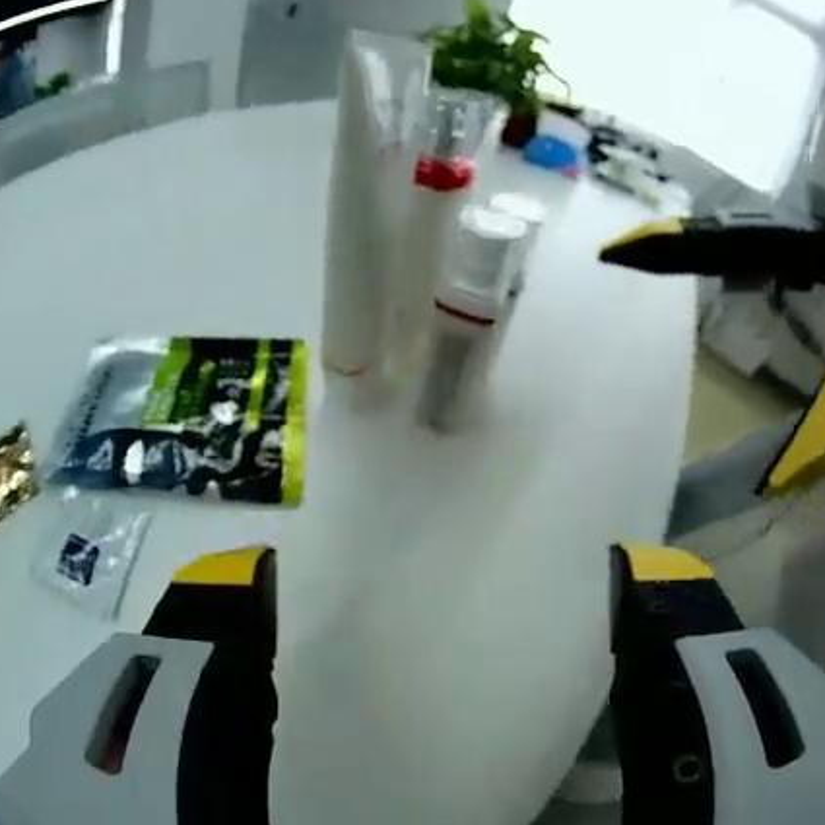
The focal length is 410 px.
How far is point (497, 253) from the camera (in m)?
0.156
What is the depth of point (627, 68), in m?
1.484
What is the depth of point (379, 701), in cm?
12.4
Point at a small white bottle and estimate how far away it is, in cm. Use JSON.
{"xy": [470, 299], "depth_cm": 16.8}
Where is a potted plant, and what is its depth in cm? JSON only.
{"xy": [488, 53], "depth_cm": 73.3}
